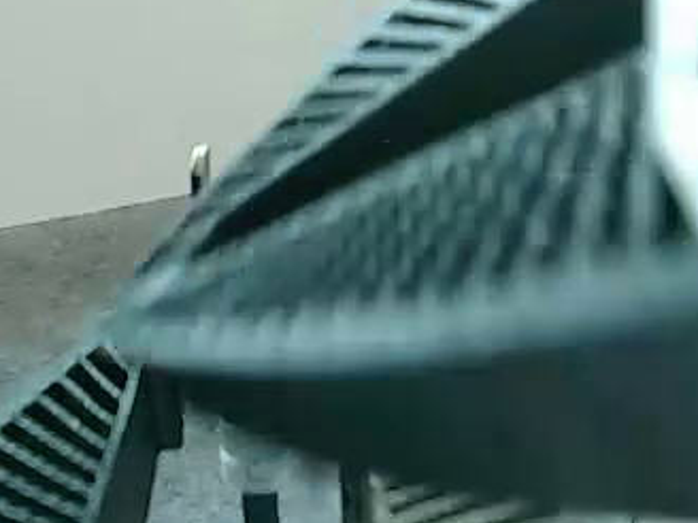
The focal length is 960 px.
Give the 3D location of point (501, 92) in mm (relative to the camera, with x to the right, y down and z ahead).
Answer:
(13, -14, 83)

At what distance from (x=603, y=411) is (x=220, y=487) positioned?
284 mm

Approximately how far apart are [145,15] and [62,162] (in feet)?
0.27

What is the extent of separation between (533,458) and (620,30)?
3.7cm

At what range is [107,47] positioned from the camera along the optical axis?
43.9 cm

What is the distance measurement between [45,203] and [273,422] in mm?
421

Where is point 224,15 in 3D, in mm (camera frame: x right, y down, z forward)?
(-61, -122, 465)

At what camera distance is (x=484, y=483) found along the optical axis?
6.6 centimetres

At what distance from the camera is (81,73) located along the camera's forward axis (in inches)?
17.25

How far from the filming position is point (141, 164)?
483mm

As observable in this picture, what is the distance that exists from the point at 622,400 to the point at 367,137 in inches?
1.38

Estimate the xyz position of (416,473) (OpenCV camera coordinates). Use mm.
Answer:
(5, 15, 69)

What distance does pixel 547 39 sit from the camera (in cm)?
7.9

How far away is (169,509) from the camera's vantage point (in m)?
0.32

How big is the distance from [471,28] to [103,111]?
0.40m

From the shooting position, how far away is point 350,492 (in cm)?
9.7

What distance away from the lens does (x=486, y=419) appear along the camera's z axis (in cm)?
6.3

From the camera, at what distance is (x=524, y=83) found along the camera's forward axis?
0.08 m
